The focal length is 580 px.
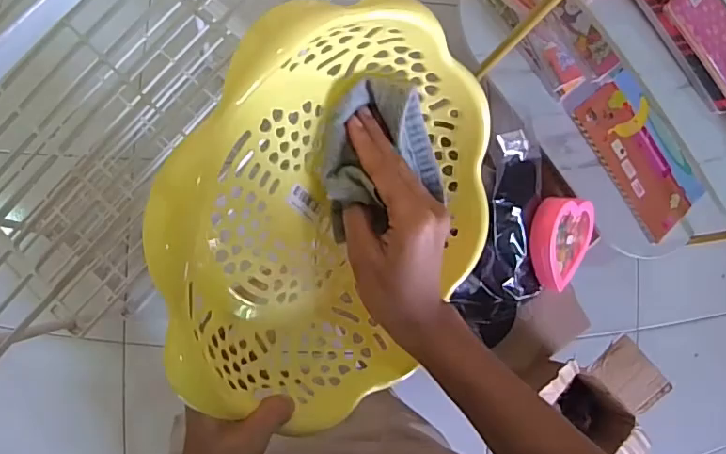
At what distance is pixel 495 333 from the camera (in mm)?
792

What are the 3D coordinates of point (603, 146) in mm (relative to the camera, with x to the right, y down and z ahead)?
(392, -116, 876)

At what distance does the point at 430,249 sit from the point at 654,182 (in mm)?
694

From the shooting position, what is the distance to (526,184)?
0.761 meters

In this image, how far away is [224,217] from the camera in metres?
0.323

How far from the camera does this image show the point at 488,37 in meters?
0.835

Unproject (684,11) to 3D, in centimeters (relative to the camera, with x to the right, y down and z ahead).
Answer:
(36.5, -21.7, 53.8)

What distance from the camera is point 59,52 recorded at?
0.378 metres

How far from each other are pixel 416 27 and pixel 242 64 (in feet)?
0.418

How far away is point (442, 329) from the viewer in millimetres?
367

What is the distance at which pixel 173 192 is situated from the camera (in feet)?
0.750

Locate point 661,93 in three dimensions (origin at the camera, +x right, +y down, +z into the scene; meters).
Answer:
(0.340, -0.134, 0.579)

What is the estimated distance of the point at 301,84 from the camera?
13.34 inches

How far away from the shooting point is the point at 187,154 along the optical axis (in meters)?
0.229
